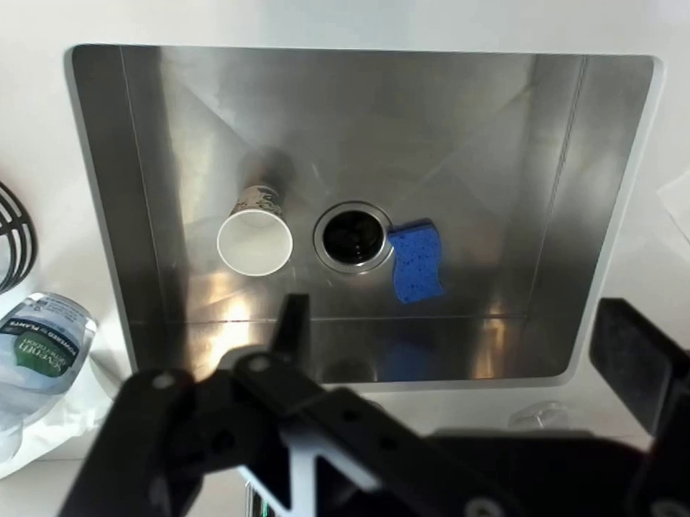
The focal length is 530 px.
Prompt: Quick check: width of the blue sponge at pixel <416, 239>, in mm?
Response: It's about 65 millimetres across.

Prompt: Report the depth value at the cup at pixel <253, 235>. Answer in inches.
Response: Close to 24.5 inches.

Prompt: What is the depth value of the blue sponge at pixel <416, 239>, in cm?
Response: I'd say 74.1 centimetres.

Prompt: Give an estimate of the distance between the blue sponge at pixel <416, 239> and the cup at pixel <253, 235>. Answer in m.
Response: Somewhere around 0.238 metres.

